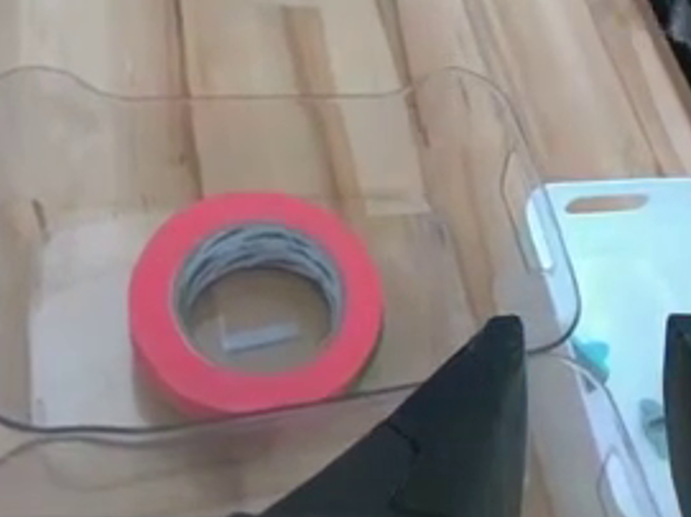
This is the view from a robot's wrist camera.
Is point (552, 238) more distant from the camera than 80 centimetres?
No.
Depth reading at point (562, 141) (centimetres)?
57.8 centimetres.
Please give distance of point (552, 238) from point (251, 128). I need it in centimetres.
20.8 centimetres.
Quick one: depth of point (223, 469) (centimetres)?
42.4 centimetres.
Point (523, 187) closer than point (365, 385)?
No.
